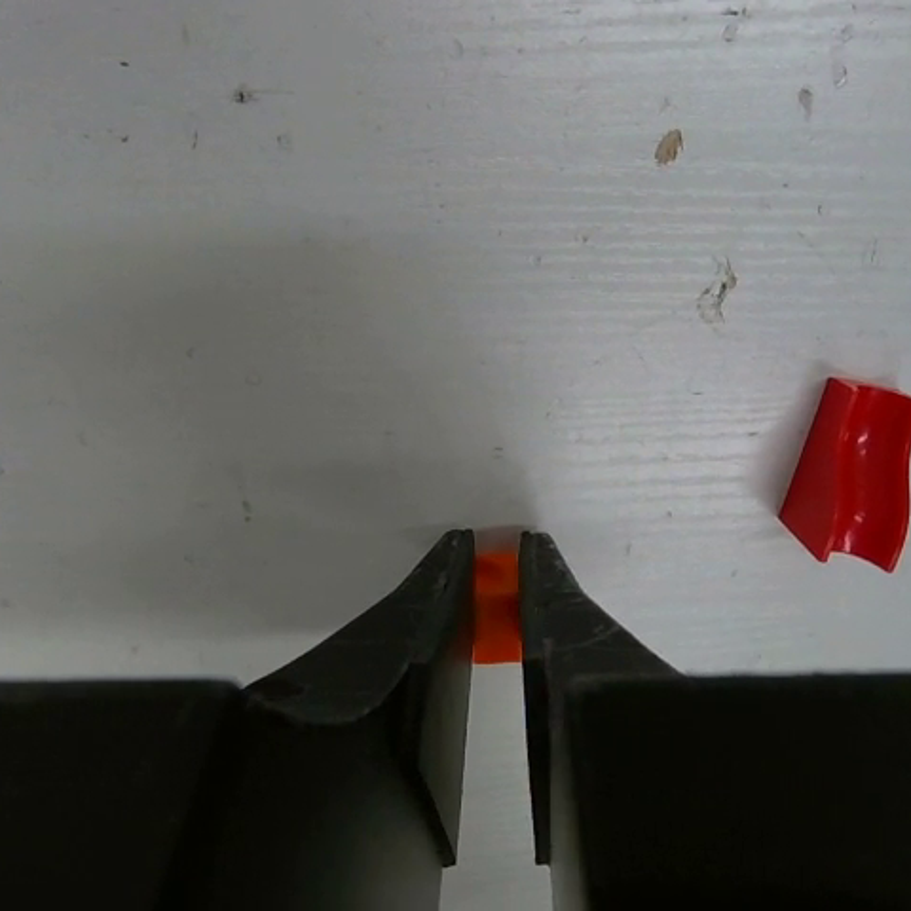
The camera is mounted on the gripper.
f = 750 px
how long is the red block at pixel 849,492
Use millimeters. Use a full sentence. The estimate for the length of the red block at pixel 849,492 is 32 millimeters.
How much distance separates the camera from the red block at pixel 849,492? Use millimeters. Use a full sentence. The red block at pixel 849,492 lies at roughly 143 millimeters from the camera.
